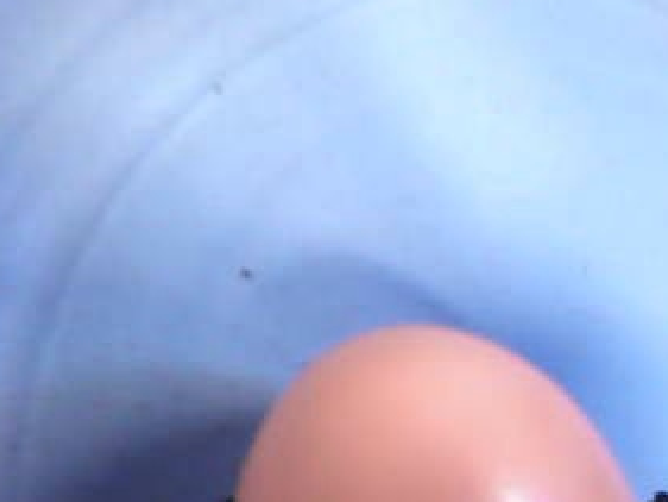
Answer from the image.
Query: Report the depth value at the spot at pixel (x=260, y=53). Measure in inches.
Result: 6 in
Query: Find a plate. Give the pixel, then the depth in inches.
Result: (x=626, y=53), 6 in
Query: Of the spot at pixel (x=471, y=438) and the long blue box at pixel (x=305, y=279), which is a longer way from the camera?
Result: not in the image
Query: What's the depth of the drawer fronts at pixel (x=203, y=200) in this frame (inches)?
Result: not found
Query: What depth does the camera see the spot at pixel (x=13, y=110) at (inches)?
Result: 5 in
